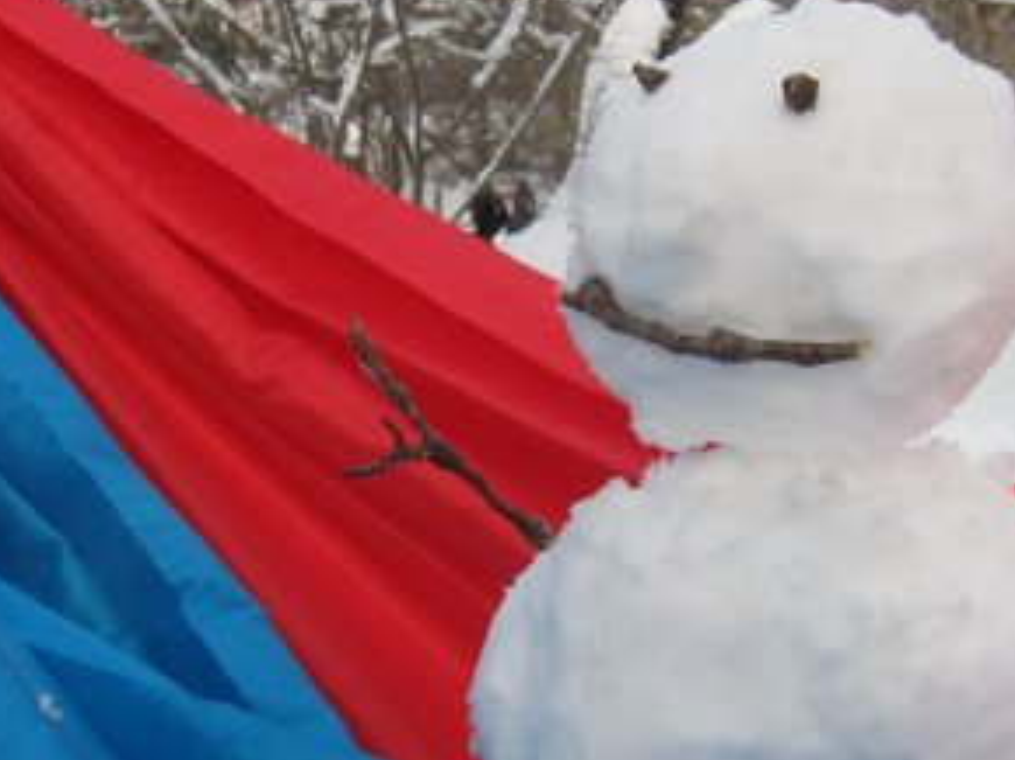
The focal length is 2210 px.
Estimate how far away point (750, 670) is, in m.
0.943
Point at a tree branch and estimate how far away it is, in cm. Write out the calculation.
Location: (705, 341)
Edges: (565, 302), (862, 355)
Apparent size = √((862 − 565)² + (355 − 302)²) = 302 px
Actual size ≈ 13.7 cm
Distance = focal length × actual size ÷ apparent size = 2210 × 13.7 ÷ 302 = 100.3 cm
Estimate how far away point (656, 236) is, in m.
0.969
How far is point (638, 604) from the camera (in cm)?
96.7
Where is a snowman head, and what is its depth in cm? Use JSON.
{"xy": [803, 232], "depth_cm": 94.9}
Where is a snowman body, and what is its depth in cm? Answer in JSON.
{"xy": [904, 607], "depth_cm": 93.6}
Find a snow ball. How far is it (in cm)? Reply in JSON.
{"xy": [810, 695], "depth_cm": 93.3}
